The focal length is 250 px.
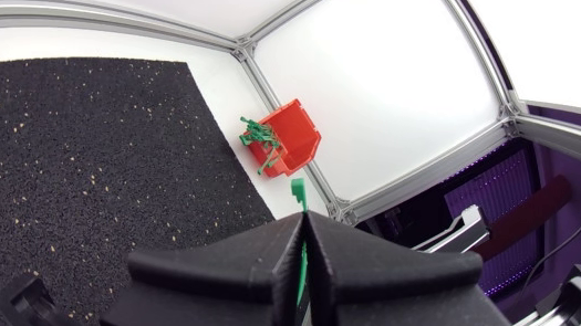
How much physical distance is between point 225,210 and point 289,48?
0.627 meters

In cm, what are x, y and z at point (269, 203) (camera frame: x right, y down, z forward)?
(-4.9, 9.5, 57.8)

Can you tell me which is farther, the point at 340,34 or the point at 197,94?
the point at 340,34

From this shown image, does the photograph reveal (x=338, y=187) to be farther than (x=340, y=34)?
Yes

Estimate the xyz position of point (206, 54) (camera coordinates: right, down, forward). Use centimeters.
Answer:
(-24.4, -30.6, 64.2)

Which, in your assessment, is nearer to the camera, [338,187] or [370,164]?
[370,164]

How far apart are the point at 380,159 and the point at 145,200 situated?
74.2 cm

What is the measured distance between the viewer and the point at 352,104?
80.6 cm

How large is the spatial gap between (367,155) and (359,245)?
32.24 inches

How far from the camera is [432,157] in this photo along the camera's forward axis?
777 millimetres

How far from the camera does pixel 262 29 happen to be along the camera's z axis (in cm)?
78.0

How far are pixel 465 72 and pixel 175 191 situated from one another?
89.5 centimetres

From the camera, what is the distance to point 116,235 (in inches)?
9.03

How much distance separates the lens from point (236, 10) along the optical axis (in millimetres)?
620

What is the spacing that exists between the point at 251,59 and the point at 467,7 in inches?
31.61

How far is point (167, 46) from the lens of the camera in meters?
0.490

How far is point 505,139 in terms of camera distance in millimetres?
640

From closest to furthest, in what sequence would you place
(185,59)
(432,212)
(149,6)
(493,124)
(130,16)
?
(130,16) → (149,6) → (185,59) → (493,124) → (432,212)

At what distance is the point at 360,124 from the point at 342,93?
121 millimetres

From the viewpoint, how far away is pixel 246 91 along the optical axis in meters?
0.769

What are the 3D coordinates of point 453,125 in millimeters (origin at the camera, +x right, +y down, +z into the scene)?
(557, -123, 725)

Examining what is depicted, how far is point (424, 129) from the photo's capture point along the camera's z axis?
761mm

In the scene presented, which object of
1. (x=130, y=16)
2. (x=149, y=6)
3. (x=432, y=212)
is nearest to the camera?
(x=130, y=16)
